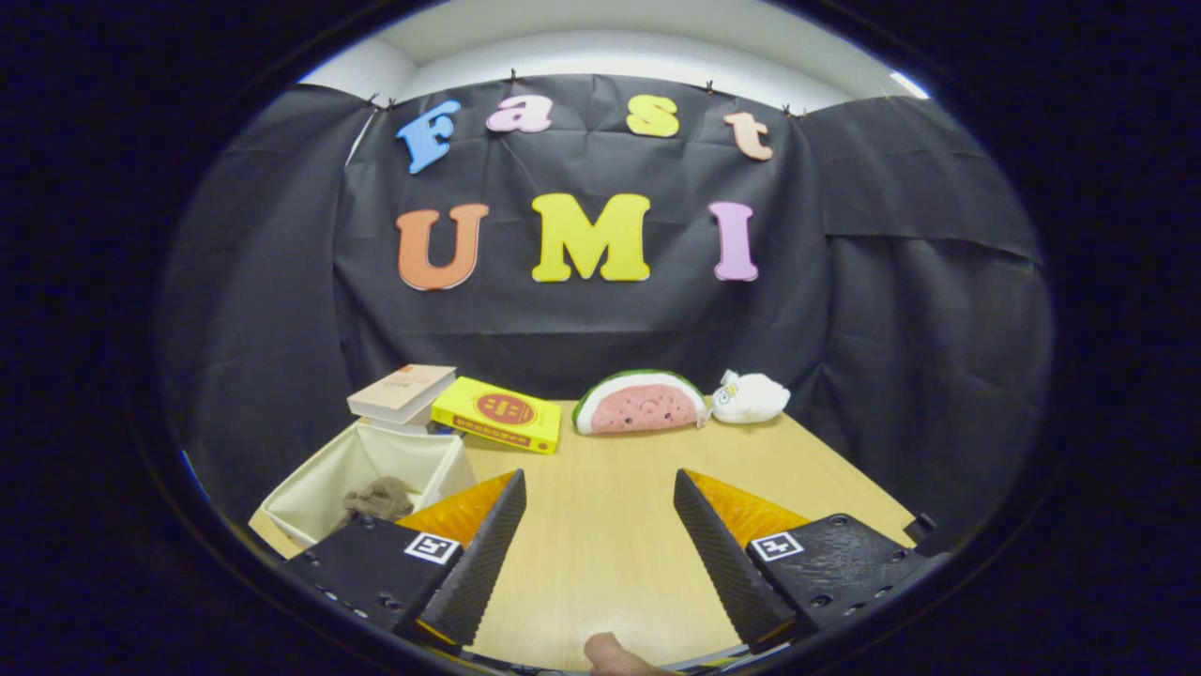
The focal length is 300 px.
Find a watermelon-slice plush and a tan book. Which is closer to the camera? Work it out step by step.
Watermelon-slice plush: pixel (640, 404), depth: about 62.6 cm
Tan book: pixel (403, 392), depth: about 55.4 cm
Comparison: 55.4 < 62.6
Closer: tan book
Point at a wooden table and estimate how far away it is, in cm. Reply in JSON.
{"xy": [600, 526], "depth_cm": 36.1}
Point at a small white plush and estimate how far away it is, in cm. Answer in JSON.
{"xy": [748, 398], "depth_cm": 64.1}
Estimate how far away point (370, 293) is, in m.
0.804
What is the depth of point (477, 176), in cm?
80.1
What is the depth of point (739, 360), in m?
0.984
